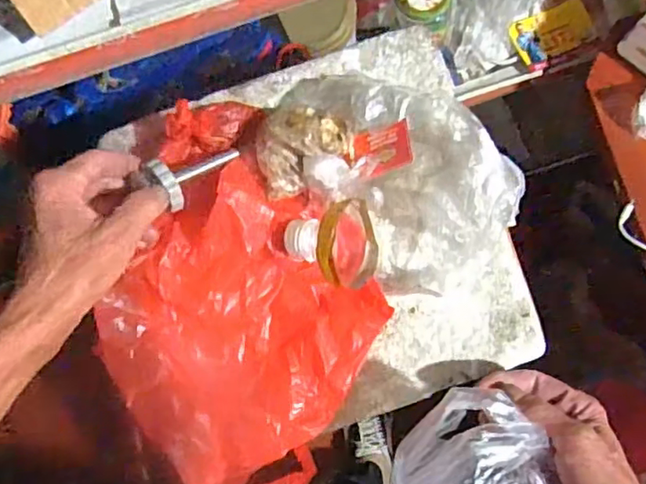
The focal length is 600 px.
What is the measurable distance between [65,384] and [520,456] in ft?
1.454

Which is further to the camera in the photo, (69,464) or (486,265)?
(69,464)

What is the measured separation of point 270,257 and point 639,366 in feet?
2.115

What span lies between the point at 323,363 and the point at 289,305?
0.172ft

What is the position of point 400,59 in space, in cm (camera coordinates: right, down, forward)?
(6.3, -14.6, 49.0)

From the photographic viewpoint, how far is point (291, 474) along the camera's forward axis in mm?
466

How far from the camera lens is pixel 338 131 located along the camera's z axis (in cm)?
46.4

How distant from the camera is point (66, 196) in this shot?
14.84 inches

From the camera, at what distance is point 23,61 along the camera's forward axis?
1.424 feet

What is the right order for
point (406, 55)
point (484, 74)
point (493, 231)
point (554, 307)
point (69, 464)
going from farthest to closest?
1. point (554, 307)
2. point (484, 74)
3. point (69, 464)
4. point (406, 55)
5. point (493, 231)

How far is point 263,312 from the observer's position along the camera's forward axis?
1.504 feet

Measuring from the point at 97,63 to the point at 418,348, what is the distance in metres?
0.318

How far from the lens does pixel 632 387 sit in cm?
84.2

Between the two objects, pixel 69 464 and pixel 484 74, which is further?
pixel 484 74

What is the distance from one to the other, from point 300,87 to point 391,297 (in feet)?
0.600

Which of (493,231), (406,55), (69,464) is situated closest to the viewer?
(493,231)

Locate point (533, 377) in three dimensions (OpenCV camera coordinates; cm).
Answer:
(15.0, 9.6, 41.6)

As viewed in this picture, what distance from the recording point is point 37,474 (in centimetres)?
57.8

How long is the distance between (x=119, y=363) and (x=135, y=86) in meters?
0.369

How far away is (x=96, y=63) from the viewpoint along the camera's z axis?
46.0 centimetres

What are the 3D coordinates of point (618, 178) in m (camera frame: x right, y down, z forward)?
(0.337, -0.071, 0.670)

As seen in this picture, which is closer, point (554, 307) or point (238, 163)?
point (238, 163)

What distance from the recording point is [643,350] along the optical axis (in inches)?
32.55
